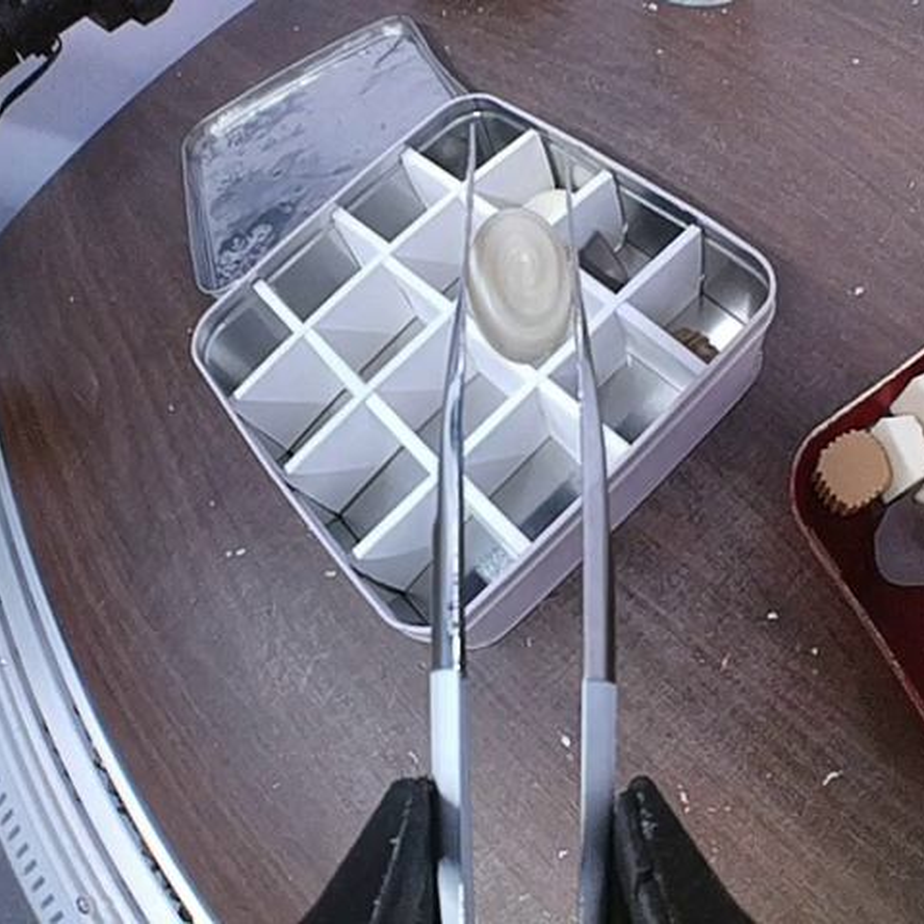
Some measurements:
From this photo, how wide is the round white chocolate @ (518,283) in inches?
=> 0.9 inches.
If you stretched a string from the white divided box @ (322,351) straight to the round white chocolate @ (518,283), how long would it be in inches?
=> 5.3 inches.
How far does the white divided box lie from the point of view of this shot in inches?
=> 9.9 inches.
